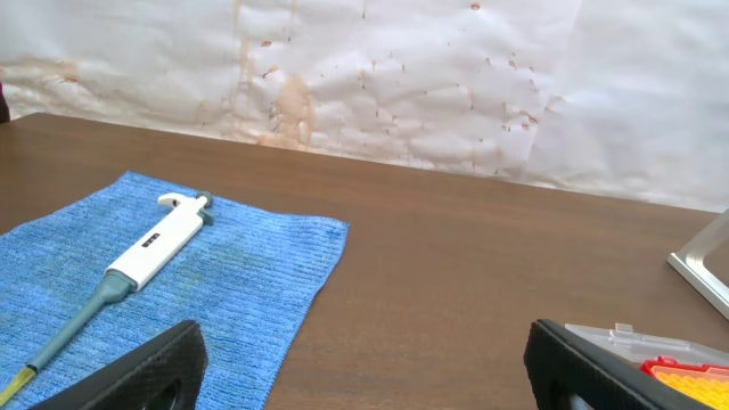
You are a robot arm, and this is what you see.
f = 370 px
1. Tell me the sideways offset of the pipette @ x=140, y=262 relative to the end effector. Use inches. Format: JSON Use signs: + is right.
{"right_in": -7.9}
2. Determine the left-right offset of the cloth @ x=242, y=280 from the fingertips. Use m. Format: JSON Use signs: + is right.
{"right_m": -0.118}
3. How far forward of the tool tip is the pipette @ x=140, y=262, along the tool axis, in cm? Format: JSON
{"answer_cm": 18.0}
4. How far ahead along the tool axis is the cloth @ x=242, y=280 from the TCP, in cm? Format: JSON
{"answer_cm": 19.5}
